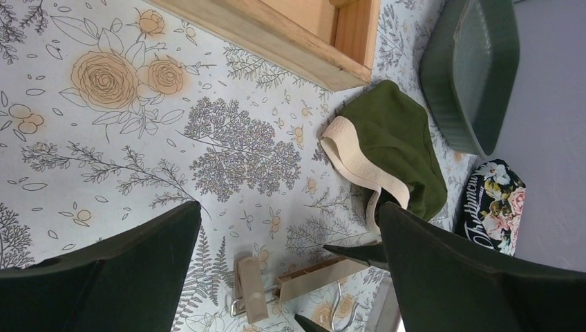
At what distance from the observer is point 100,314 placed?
74 mm

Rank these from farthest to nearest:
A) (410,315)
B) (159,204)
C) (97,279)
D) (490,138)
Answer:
(490,138), (159,204), (410,315), (97,279)

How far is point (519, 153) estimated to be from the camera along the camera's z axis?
676 millimetres

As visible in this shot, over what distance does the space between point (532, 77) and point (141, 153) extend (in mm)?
815

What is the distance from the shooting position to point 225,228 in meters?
0.266

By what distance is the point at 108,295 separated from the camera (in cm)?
7.7

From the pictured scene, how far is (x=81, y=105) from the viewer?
7.63 inches

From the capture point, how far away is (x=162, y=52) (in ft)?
0.742

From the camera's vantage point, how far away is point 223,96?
26.1cm

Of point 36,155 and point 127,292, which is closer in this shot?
point 127,292

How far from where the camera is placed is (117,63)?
8.14 inches

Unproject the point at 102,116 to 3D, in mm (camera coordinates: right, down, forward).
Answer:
(-131, -36, 202)

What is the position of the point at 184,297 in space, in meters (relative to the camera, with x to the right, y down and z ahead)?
(-0.090, 0.106, 0.243)

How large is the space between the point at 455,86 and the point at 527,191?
0.406 m

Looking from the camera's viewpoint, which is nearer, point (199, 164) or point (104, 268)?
point (104, 268)

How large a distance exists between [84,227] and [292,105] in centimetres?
21.0

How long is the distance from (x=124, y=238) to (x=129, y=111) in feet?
0.486
